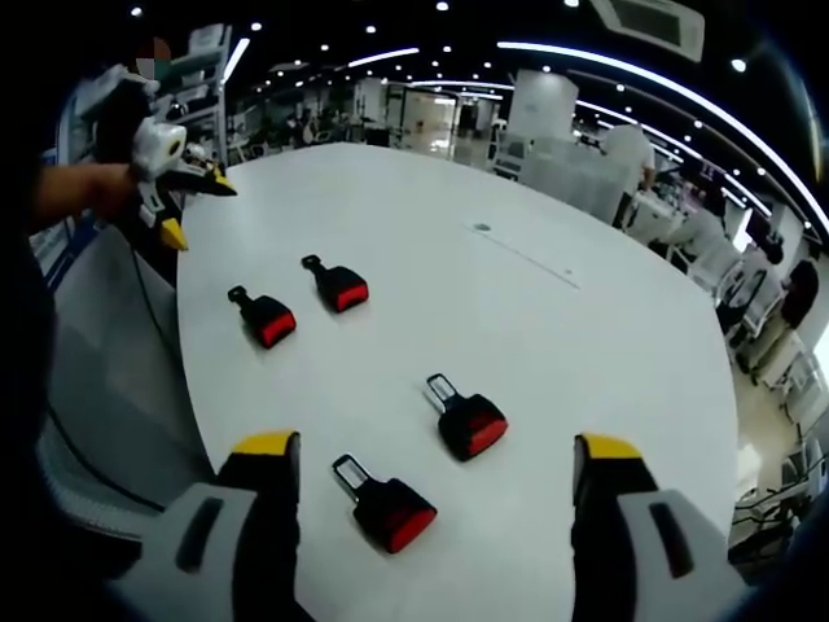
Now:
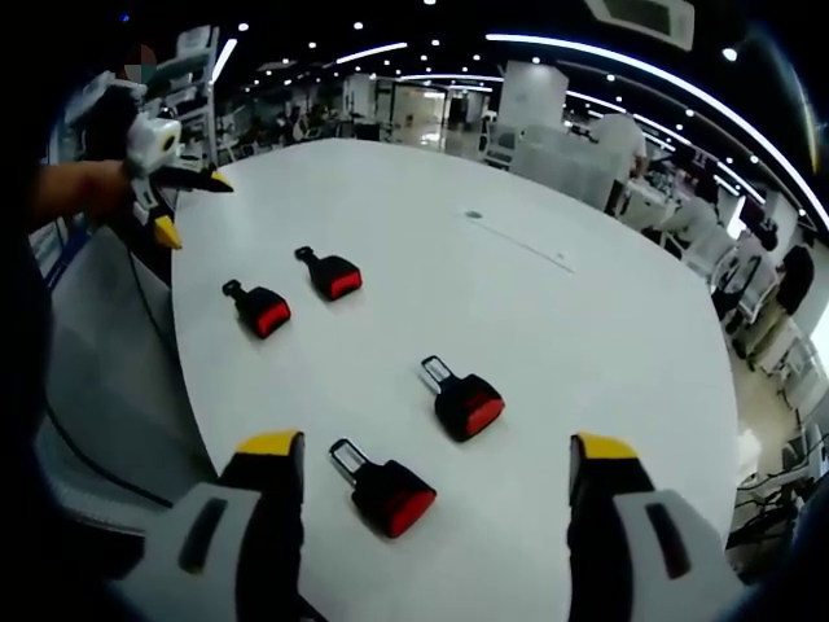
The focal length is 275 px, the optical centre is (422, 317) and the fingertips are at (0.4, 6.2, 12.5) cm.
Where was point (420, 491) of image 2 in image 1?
[421, 510]
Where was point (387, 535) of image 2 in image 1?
[387, 551]
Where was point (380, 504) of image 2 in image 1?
[381, 521]
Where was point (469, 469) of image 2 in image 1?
[471, 488]
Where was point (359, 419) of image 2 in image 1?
[363, 432]
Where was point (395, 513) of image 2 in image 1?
[396, 530]
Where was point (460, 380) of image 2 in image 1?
[465, 399]
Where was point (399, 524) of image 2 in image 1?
[400, 540]
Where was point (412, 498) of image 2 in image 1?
[413, 516]
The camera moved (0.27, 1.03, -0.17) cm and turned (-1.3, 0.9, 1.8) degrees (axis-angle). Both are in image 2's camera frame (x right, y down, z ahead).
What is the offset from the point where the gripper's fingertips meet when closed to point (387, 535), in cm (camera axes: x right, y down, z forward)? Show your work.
Match in image 1: (387, 551)
Lens distortion: too large to triangulate
Depth ≈ 14.8 cm
Right of the camera ≈ -2.5 cm
Down from the camera ≈ 15.5 cm
Offset = (right, down, depth) − fingertips = (-2.5, 15.5, 14.8) − (0.4, 6.2, 12.5) = (-2.9, 9.3, 2.3) cm
Between the fingers? no
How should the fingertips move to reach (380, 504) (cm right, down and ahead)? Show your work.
Match in image 1: (381, 521)
Lens distortion: too large to triangulate
Depth ≈ 15.5 cm
Right of the camera ≈ -2.9 cm
Down from the camera ≈ 12.9 cm
Offset = (right, down, depth) − fingertips = (-2.9, 12.9, 15.5) − (0.4, 6.2, 12.5) = (-3.3, 6.7, 3.0) cm
Between the fingers? no
